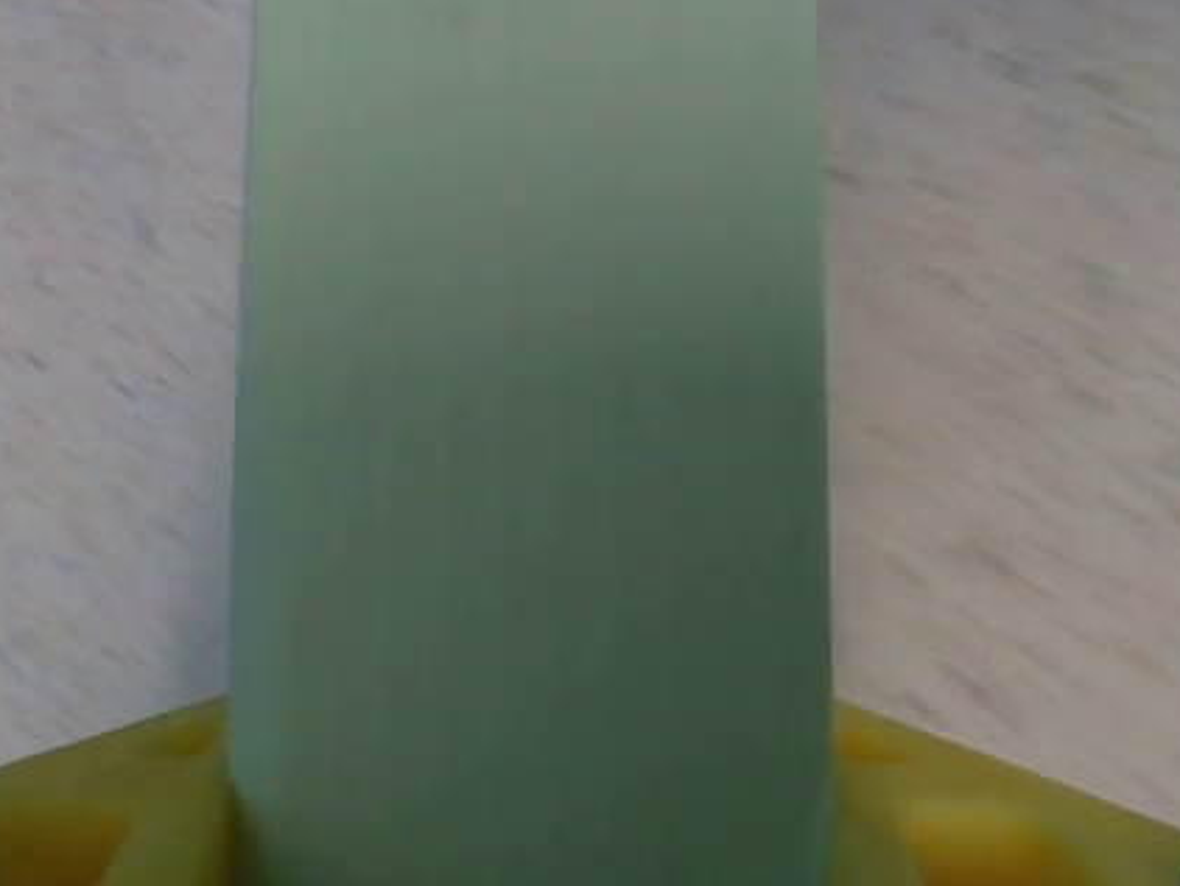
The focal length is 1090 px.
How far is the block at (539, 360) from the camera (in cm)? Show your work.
True size ≈ 4.0 cm
Edge pixels: (240, 365), (824, 357)
Apparent size = √((824 − 240)² + (365 − 357)²) = 584 px
Depth = focal length × true size / apparent size = 1090 × 4.0 / 584 = 7.5 cm
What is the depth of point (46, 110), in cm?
29.5
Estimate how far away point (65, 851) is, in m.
0.07
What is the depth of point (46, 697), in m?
0.25
